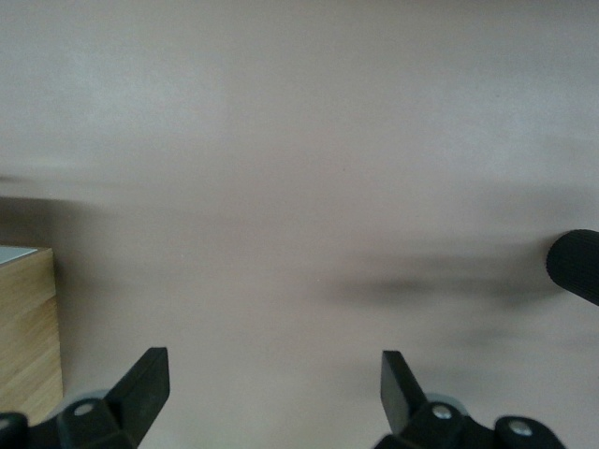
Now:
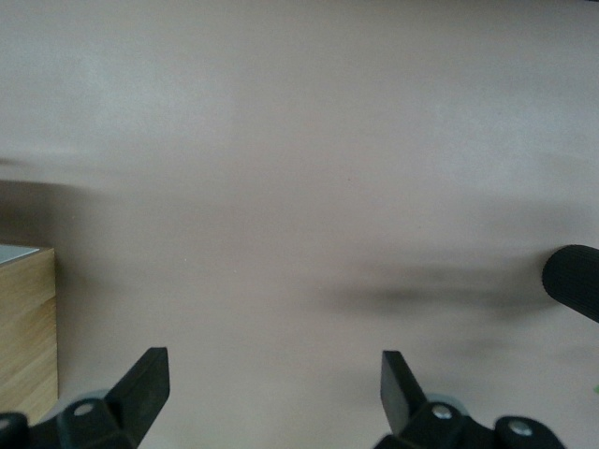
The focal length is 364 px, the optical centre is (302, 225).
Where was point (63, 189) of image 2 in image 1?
[58, 189]
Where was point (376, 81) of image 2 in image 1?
[369, 68]
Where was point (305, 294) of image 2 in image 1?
[304, 287]
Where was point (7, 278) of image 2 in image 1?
[5, 278]
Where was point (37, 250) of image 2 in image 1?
[35, 250]
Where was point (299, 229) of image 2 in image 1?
[295, 222]
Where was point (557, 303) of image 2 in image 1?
[562, 290]
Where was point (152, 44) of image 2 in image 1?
[139, 39]
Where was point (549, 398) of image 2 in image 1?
[557, 387]
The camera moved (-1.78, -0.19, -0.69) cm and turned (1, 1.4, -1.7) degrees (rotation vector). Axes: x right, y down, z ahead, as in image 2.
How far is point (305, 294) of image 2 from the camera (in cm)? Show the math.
In image 1: (304, 287)
Lens distortion: small
Corrected for the turn = (304, 287) rotated by (-1, -1.4, 1.7) degrees = (293, 293)
Shift in x = 293 - 305 = -12 px
Pixels from centre = 293 - 302 = -9 px
Depth = (focal length × move right - pixels from centre × move ahead) / shift = (364 × (-1.78) - (-9) × (-0.69)) / (-12) = (-647.92 - 6.21) / (-12) = -654.13 / (-12) = 54.5 cm
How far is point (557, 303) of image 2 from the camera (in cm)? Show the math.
In image 1: (562, 290)
Lens distortion: small
Corrected for the turn = (562, 290) rotated by (-1, -1.4, 1.7) degrees = (548, 303)
Shift in x = 548 - 557 = -9 px, too small to triangulate
Estimated depth ≈ 56.0 cm
